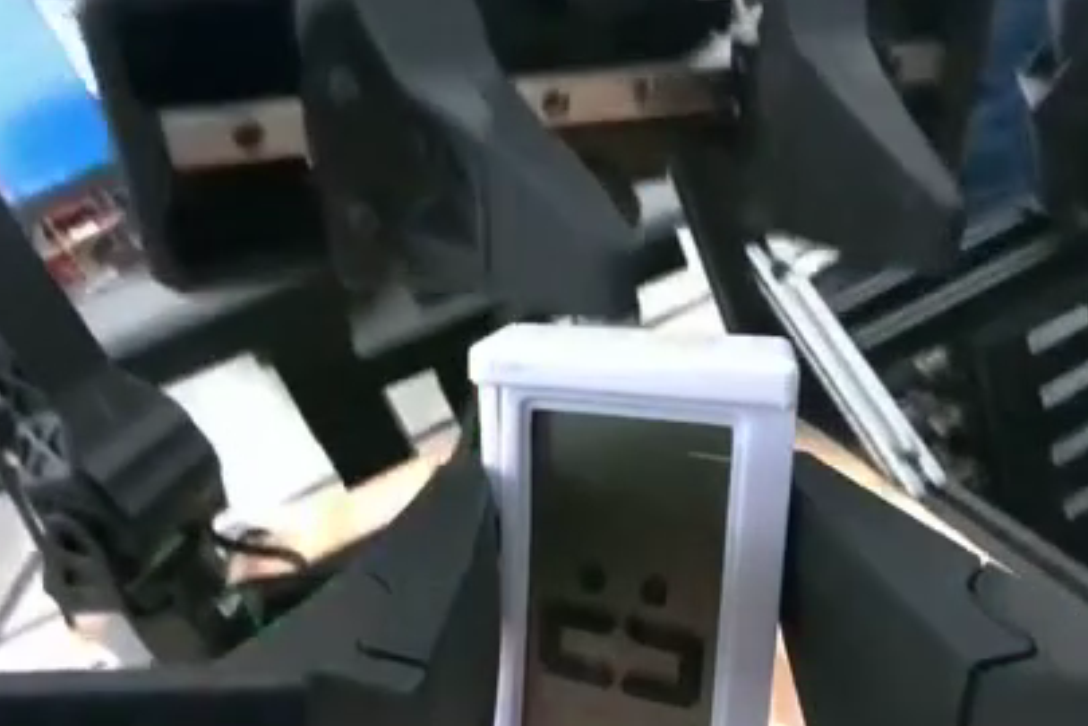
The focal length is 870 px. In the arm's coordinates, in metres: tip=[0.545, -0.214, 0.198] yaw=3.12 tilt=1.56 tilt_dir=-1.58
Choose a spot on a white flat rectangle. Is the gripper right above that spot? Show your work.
White flat rectangle: at (632, 582)
Where the gripper would land: (647, 485)
Offset right in the picture ≈ -0.004 m
Offset up in the picture ≈ -0.015 m
Picture right, in the arm's axes = (cos(yaw), sin(yaw)) = (cos(3.12), sin(3.12)) = (-1.000, 0.022)
Picture up, in the arm's axes = (-sin(yaw), cos(yaw)) = (-0.022, -1.000)
Move = offset right × picture right + offset up × picture up = -0.004 × (-1.000, 0.022) + (-0.015) × (-0.022, -1.000) = (0.004, 0.015) m
Target = tip + move = (0.545, -0.214) + (0.004, 0.015) = (0.549, -0.199) m
Length of the move = √(0.004² + 0.015²) = 0.016 m
Lined up (within 0.02 m)? 0.016 < 0.02, so yes
